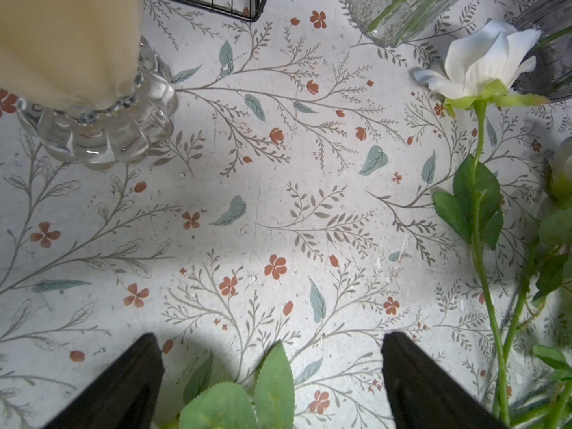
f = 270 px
[request] Please find the distance between the stem located at (480, 104) and the gripper's fingertips. [centimeters] Answer in JSON.
[reply] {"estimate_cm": 26.7}
